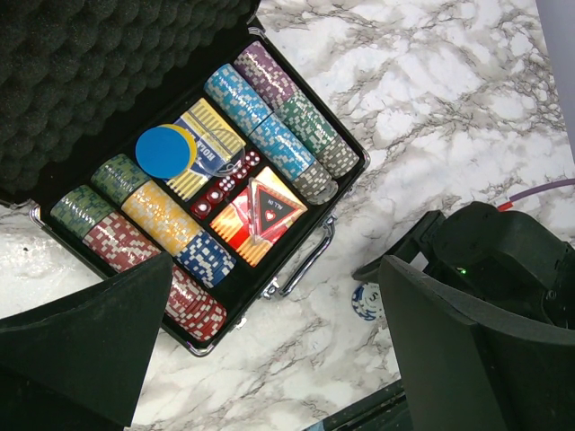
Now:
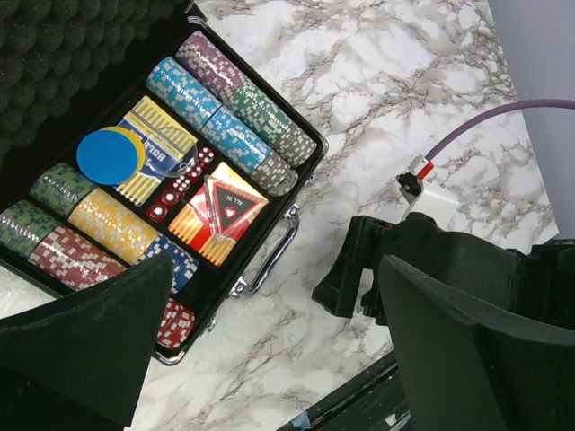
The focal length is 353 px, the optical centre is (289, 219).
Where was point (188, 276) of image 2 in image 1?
[225, 272]
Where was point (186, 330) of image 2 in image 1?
[217, 325]
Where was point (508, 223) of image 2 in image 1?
hidden
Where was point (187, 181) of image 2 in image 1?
[232, 182]
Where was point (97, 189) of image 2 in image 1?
[150, 181]
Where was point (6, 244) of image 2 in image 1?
[66, 224]
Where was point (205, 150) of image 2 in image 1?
[252, 154]
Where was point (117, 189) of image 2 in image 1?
[167, 182]
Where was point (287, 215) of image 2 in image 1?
[323, 223]
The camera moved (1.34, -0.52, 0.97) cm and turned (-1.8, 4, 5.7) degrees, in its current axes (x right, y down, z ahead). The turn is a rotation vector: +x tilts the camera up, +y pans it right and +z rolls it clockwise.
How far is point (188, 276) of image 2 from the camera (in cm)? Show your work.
In image 1: (225, 272)
Lens distortion: small
Without the rotation = (225, 272) rotated by (1.8, -4, -5.7) degrees = (205, 269)
Parallax in x = 205 - 188 = 17 px
Pixels from centre = 205 - 289 = -84 px
Depth = (focal length * move right - pixels from centre * move ahead) / parallax = (353 * 1.34 - (-84) * 0.97) / 17 = (473.02 - (-81.48)) / 17 = 554.5 / 17 = 32.6 cm
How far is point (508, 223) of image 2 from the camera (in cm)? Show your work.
In image 1: hidden, so can't triangulate
Depth ≈ 61.3 cm
